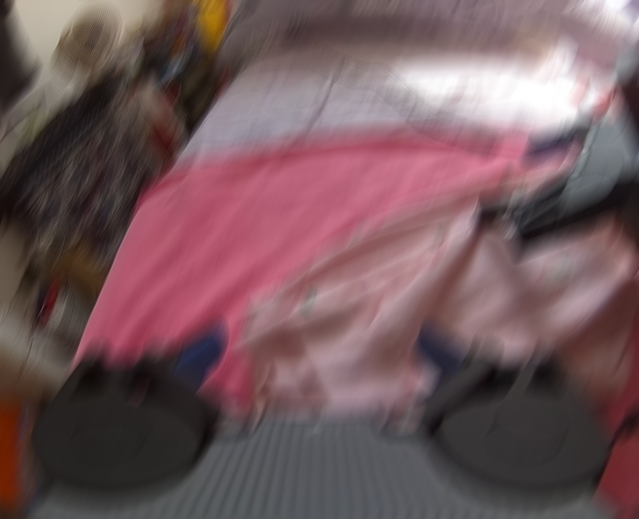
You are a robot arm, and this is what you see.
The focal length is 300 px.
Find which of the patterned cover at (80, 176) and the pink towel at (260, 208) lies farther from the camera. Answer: Comparing the pink towel at (260, 208) and the patterned cover at (80, 176), the more distant object is the patterned cover.
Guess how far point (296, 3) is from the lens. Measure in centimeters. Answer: The picture puts point (296, 3) at a depth of 57.6 centimeters.
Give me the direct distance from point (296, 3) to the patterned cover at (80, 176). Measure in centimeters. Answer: The distance of point (296, 3) from the patterned cover at (80, 176) is about 99.6 centimeters.
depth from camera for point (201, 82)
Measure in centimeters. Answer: Looking through the camera, point (201, 82) is about 147.2 centimeters away.
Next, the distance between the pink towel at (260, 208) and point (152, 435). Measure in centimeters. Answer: A string stretched from the pink towel at (260, 208) to point (152, 435) would measure 26.2 centimeters.
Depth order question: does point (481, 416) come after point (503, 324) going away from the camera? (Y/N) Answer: N
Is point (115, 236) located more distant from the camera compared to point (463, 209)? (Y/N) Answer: Y
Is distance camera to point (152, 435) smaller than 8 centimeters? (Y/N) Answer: Y
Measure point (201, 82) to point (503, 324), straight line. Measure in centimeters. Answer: The 3D distance between point (201, 82) and point (503, 324) comes to 191.8 centimeters.
